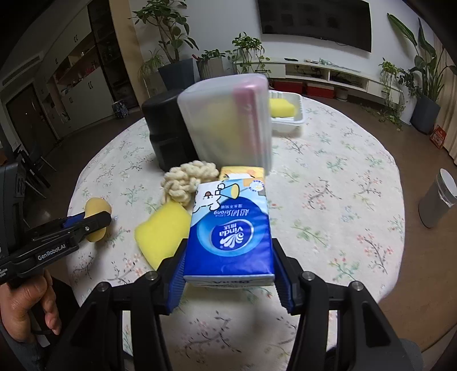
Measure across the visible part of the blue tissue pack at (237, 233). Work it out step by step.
Real span ≈ 5.1 cm
Edges: (188, 237), (270, 231)
Span in pixels = √((270 - 188)² + (237 - 231)²) = 82 px
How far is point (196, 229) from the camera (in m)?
0.111
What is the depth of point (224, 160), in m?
0.218
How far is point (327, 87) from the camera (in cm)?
146.1
